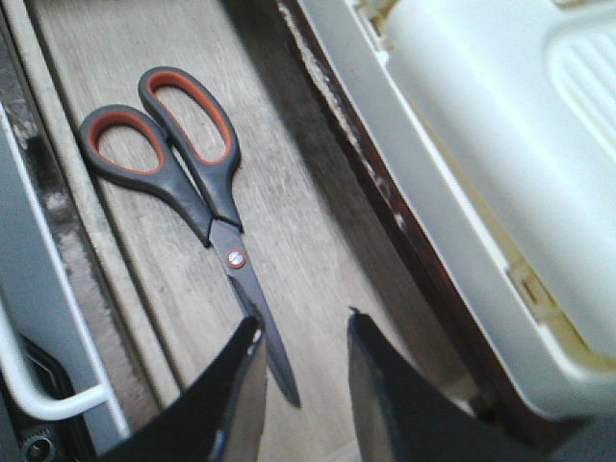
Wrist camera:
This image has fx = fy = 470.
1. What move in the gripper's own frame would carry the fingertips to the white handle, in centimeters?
Approximately 10.6 centimetres to the left, 5.6 centimetres down and 4.8 centimetres forward.
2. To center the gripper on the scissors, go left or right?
Left, that's it.
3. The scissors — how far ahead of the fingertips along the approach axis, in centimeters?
14.5 centimetres along the approach axis.
